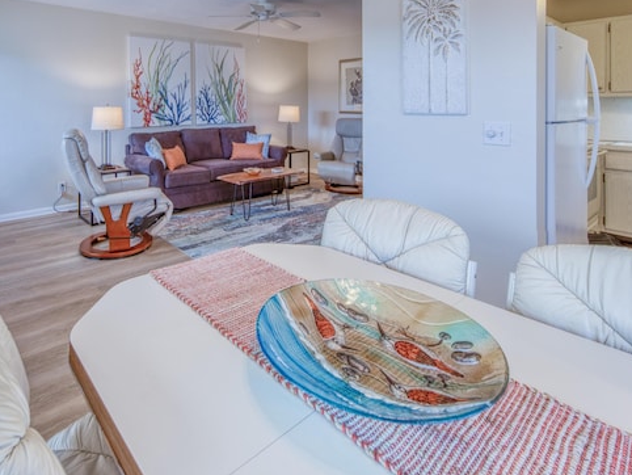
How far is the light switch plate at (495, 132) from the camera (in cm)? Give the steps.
Endpoints: (483, 133), (511, 133)
True size ≈ 15.2 cm
Apparent size = 511 - 483 = 28 px
Focal length ≈ 440 px
Depth = focal length * true size / apparent size = 440 * 15.2 / 28 = 238.9 cm
